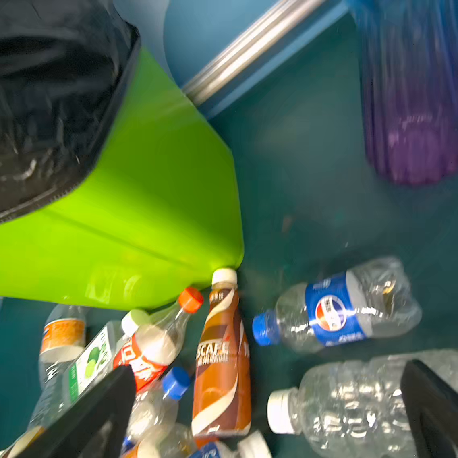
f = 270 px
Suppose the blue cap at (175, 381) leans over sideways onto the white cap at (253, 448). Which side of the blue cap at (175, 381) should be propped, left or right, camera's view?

right

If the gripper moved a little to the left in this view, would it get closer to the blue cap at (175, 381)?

yes

